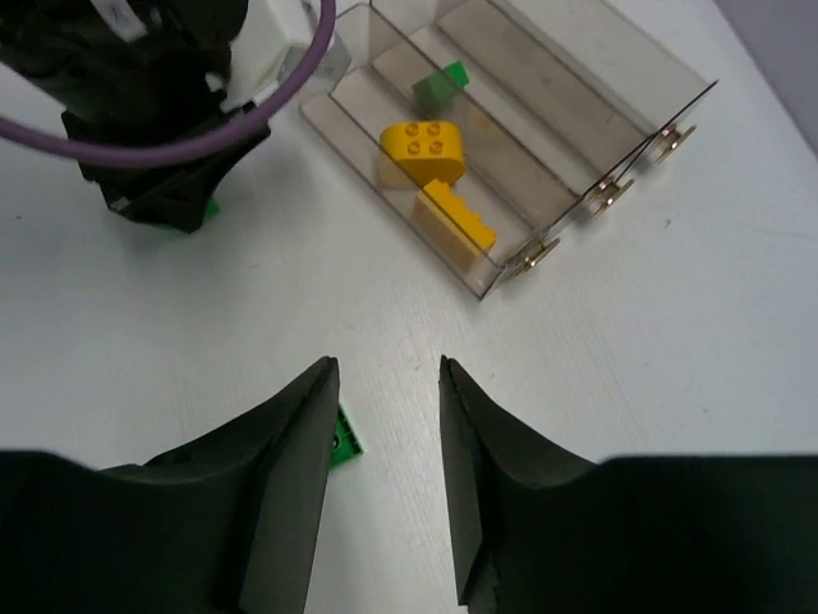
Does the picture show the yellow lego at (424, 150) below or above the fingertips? Above.
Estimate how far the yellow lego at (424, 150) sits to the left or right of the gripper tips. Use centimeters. Right by 1.6 cm.
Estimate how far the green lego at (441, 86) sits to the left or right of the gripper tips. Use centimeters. Right by 2.8 cm.
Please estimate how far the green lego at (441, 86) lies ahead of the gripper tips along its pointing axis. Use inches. Approximately 11.2 in.
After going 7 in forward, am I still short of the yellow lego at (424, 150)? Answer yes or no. Yes.
